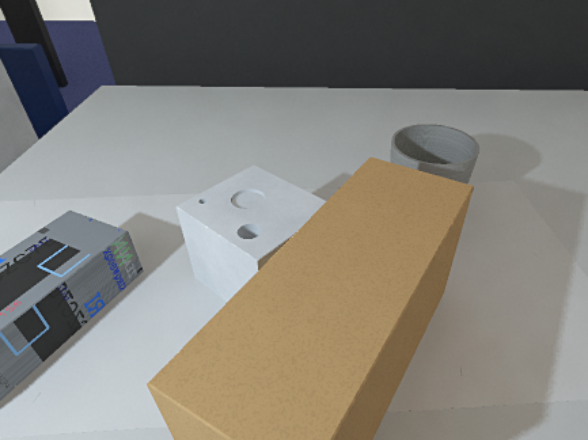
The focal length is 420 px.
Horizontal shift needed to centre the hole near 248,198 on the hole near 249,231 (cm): 4.0 centimeters
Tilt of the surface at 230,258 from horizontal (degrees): 90°
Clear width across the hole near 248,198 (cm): 2.7 centimeters
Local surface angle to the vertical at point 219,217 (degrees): 90°
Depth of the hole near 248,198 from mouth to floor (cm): 0.3 centimeters
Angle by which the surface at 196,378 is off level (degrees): 0°
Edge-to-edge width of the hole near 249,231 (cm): 1.7 centimeters
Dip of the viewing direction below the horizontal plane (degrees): 38°
